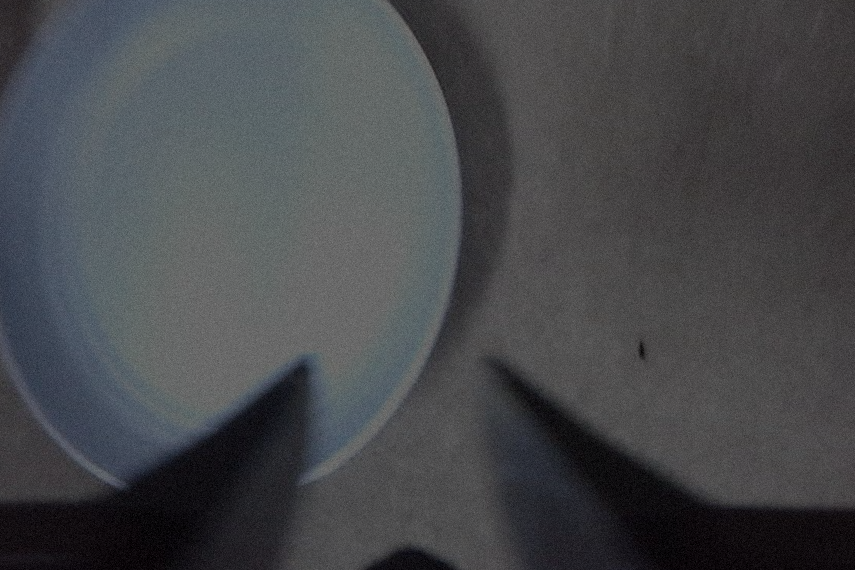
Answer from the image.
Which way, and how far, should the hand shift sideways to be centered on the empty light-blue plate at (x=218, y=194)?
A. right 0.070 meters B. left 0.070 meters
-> B.
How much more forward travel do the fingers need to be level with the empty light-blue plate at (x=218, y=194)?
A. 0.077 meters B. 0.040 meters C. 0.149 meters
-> C.
